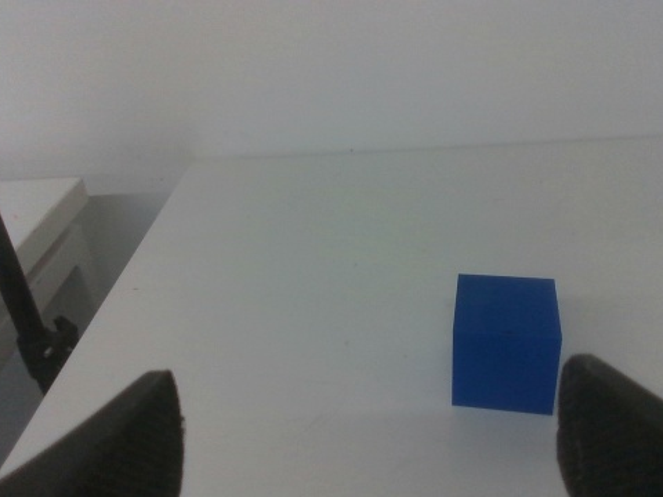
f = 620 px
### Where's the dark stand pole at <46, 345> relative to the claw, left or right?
left

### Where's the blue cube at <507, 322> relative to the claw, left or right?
right

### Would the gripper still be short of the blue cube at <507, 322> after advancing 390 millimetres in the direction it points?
no

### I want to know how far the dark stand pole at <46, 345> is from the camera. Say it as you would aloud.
four hundred fifty-two millimetres

